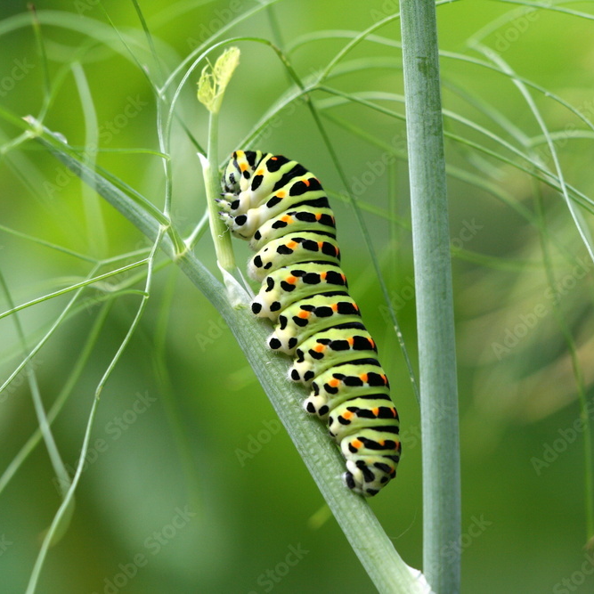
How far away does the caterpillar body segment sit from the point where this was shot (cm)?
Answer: 11.6 cm
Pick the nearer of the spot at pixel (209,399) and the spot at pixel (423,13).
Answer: the spot at pixel (423,13)
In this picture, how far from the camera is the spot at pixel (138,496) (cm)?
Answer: 16.0 cm
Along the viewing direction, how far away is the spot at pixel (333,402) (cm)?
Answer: 10.9 cm
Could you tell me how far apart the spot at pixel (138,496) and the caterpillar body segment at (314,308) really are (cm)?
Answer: 5.9 cm
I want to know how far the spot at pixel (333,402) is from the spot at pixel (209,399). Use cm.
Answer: 6.3 cm
